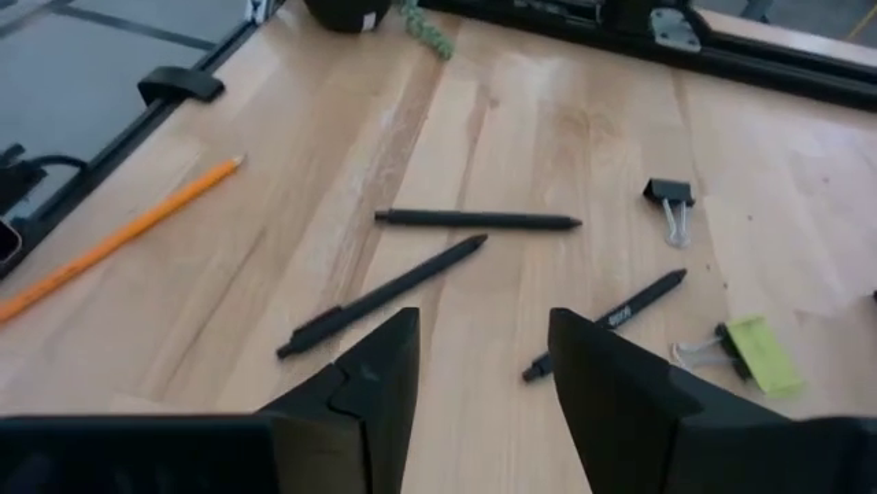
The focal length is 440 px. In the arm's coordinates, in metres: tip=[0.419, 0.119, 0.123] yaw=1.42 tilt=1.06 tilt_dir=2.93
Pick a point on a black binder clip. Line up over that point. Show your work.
Black binder clip: at (668, 192)
Going straight down, the gripper lands at: (433, 466)
Offset right in the picture: about 0.174 m
Offset up in the picture: about 0.193 m
Picture right, in the arm's axes = (cos(yaw), sin(yaw)) = (cos(1.42), sin(1.42)) = (0.150, 0.989)
Picture up, in the arm's axes = (-sin(yaw), cos(yaw)) = (-0.989, 0.150)
Move = offset right * picture right + offset up * picture up = 0.174 * (0.150, 0.989) + 0.193 * (-0.989, 0.150) = (-0.165, 0.201) m
Target = tip + move = (0.419, 0.119) + (-0.165, 0.201) = (0.254, 0.320) m
Distance to move = sqrt((-0.165)^2 + 0.201^2) = 0.260 m
Lined up before the move (within 0.02 m)? 0.260 >= 0.02, so no
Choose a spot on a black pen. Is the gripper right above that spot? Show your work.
Black pen: at (326, 324)
Going straight down, the gripper lands at: (433, 466)
Offset right in the picture: about -0.061 m
Offset up in the picture: about 0.067 m
Picture right, in the arm's axes = (cos(yaw), sin(yaw)) = (cos(1.42), sin(1.42)) = (0.150, 0.989)
Picture up, in the arm's axes = (-sin(yaw), cos(yaw)) = (-0.989, 0.150)
Move = offset right * picture right + offset up * picture up = -0.061 * (0.150, 0.989) + 0.067 * (-0.989, 0.150) = (-0.075, -0.050) m
Target = tip + move = (0.419, 0.119) + (-0.075, -0.050) = (0.344, 0.069) m
Distance to move = sqrt((-0.075)^2 + (-0.050)^2) = 0.090 m
Lined up (within 0.02 m)? 0.090 >= 0.02, so no
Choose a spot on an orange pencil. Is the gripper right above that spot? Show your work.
Orange pencil: at (181, 198)
Going straight down, the gripper lands at: (433, 466)
Offset right in the picture: about -0.166 m
Offset up in the picture: about 0.149 m
Picture right, in the arm's axes = (cos(yaw), sin(yaw)) = (cos(1.42), sin(1.42)) = (0.150, 0.989)
Picture up, in the arm's axes = (-sin(yaw), cos(yaw)) = (-0.989, 0.150)
Move = offset right * picture right + offset up * picture up = -0.166 * (0.150, 0.989) + 0.149 * (-0.989, 0.150) = (-0.172, -0.142) m
Target = tip + move = (0.419, 0.119) + (-0.172, -0.142) = (0.247, -0.023) m
Distance to move = sqrt((-0.172)^2 + (-0.142)^2) = 0.223 m
Lined up (within 0.02 m)? 0.223 >= 0.02, so no
